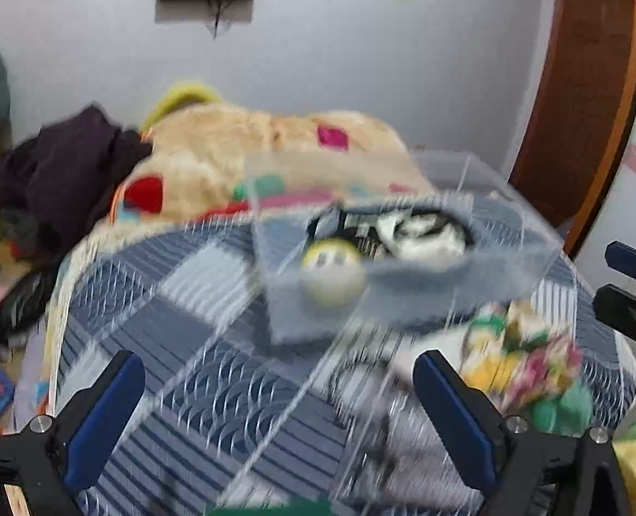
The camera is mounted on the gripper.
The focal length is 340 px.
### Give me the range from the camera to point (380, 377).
8.7 inches

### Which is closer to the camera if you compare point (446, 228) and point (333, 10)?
Point (446, 228)

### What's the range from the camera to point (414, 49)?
57.3 inches

